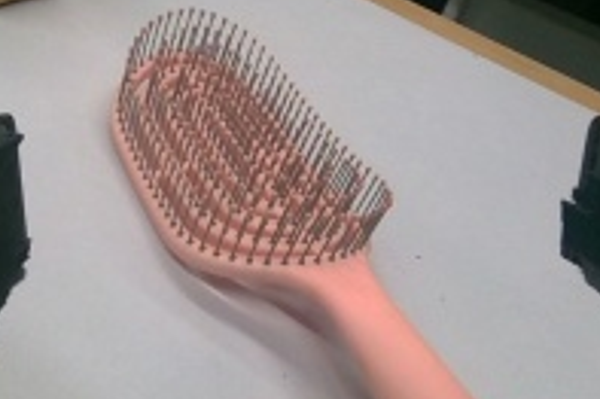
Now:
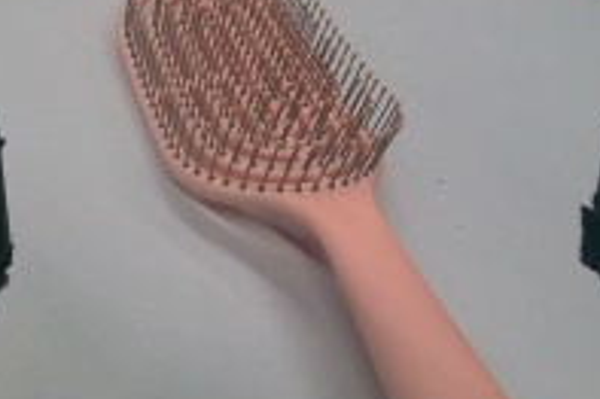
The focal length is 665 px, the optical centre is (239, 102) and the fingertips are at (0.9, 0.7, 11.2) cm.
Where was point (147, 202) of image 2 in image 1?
[151, 280]
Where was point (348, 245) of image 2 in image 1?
[353, 310]
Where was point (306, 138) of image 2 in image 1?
[301, 216]
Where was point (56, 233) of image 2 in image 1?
[64, 309]
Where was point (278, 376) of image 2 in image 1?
out of view
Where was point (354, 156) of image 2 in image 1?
[346, 232]
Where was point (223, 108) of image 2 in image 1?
[219, 188]
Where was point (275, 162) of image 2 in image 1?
[276, 238]
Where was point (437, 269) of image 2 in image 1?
[427, 338]
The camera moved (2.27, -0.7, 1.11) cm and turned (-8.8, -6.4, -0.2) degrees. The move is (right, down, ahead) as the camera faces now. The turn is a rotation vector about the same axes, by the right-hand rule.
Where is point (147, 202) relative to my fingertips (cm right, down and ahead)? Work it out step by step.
Match in image 1: (151, 280)
Lens distortion: small
With the camera's turn undone = (151, 280) rotated by (8.8, 6.4, 0.2) degrees = (227, 173)
Parallax in x = 227 − 147 = 80 px
Pixels from centre = 227 − 239 = -12 px
Depth = (focal length × move right − pixels from centre × move ahead) ÷ parallax = (665 × 2.27 − (-12) × 1.11) ÷ 80 = (1509.55 − (-13.32)) ÷ 80 = 1522.87 ÷ 80 = 19.0 cm
Right of the camera = (x − centre x) × depth ÷ focal length = (147 − 239) × 19.0 ÷ 665 = -2.6 cm
Down from the camera = (y − centre y) × depth ÷ focal length = (202 − 102) × 19.0 ÷ 665 = 2.9 cm
Offset = (right, down, depth) − fingertips = (-2.6, 2.9, 19.0) − (0.9, 0.7, 11.2) = (-3.5, 2.2, 7.8) cm
Is that point where the fingertips would close? no
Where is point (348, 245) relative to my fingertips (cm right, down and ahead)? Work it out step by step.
Match in image 1: (353, 310)
Lens distortion: small
With the camera's turn undone = (353, 310) rotated by (8.8, 6.4, 0.2) degrees = (425, 206)
Parallax in x = 425 − 348 = 77 px
Pixels from centre = 425 − 239 = 186 px
Depth = (focal length × move right − pixels from centre × move ahead) ÷ parallax = (665 × 2.27 − 186 × 1.11) ÷ 77 = (1509.55 − 206.46) ÷ 77 = 1303.09 ÷ 77 = 16.9 cm
Right of the camera = (x − centre x) × depth ÷ focal length = (348 − 239) × 16.9 ÷ 665 = 2.8 cm
Down from the camera = (y − centre y) × depth ÷ focal length = (245 − 102) × 16.9 ÷ 665 = 3.6 cm
Offset = (right, down, depth) − fingertips = (2.8, 3.6, 16.9) − (0.9, 0.7, 11.2) = (1.9, 2.9, 5.7) cm
Is that point where the fingertips would close? no
